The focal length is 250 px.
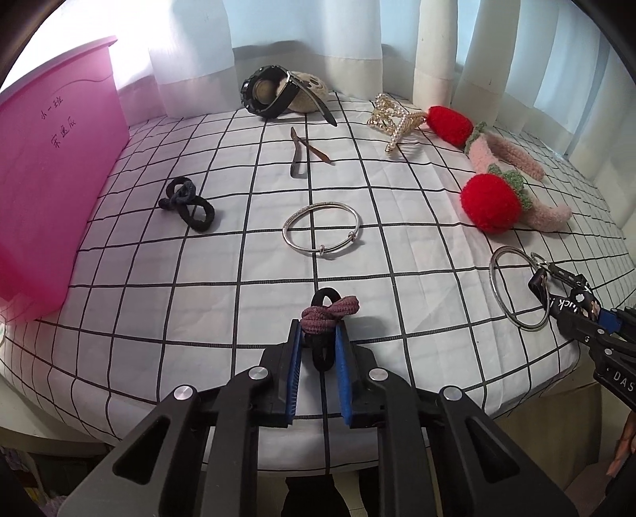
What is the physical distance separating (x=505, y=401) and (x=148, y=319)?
0.236m

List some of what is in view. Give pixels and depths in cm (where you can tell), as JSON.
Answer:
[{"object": "checked cloth", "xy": [239, 247], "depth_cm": 15.6}, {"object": "thinner silver bangle", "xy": [323, 249]}, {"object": "black watch", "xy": [266, 92], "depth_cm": 23.1}, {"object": "dark hair clip", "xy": [295, 147], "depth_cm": 21.6}, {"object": "pink bin", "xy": [52, 179]}]

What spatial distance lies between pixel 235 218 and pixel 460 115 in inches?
11.11

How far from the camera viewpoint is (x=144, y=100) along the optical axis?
0.264m

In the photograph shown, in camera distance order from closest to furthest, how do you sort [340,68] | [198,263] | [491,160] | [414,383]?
[414,383], [198,263], [491,160], [340,68]

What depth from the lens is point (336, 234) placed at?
0.533 feet

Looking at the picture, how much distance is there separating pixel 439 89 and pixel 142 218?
368 millimetres

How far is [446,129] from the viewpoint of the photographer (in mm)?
223

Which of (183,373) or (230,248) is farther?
(230,248)

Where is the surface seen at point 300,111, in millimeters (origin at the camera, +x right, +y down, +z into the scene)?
(-22, -187, 249)

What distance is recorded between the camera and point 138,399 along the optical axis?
101 mm

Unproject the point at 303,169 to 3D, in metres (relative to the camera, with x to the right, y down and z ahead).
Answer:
(-0.013, -0.084, 0.198)

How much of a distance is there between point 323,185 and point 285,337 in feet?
0.396

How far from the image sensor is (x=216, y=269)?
0.148 m

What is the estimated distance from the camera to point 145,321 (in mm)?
127

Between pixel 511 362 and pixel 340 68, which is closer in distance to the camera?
pixel 511 362

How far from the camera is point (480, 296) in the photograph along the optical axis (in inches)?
5.49

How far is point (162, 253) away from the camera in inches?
6.05
